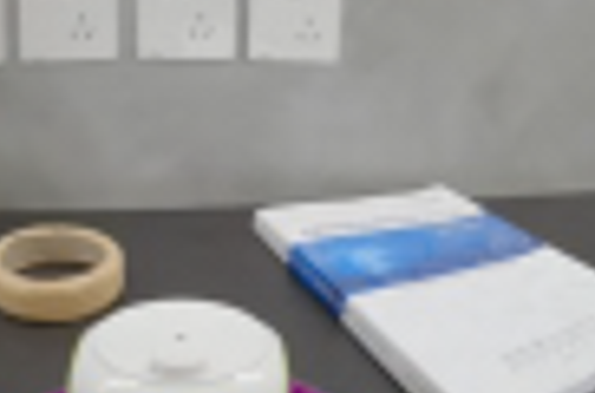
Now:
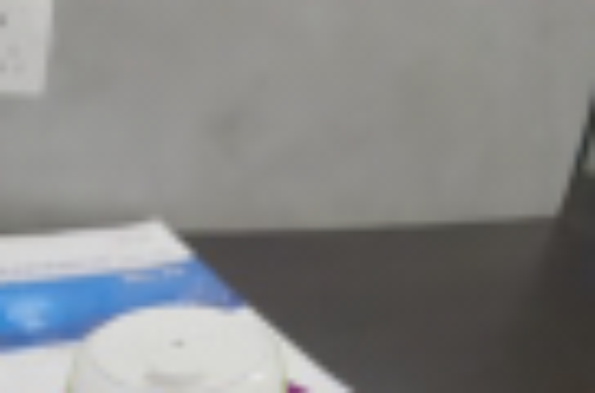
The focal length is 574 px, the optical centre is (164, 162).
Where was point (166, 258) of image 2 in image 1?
[463, 215]
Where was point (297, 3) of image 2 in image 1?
out of view
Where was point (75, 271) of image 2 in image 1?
[390, 226]
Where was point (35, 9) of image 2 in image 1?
out of view
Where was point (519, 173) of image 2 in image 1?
out of view
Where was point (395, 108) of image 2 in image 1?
out of view
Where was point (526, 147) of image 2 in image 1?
out of view
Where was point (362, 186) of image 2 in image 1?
out of view
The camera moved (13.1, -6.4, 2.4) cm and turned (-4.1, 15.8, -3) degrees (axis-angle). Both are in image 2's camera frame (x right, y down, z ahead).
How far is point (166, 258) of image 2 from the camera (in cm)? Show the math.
In image 1: (463, 215)
Lens distortion: too large to triangulate
Estimated depth ≈ 51.4 cm
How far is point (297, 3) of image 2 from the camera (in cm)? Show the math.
In image 1: out of view, so can't triangulate
Estimated depth ≈ 56.5 cm
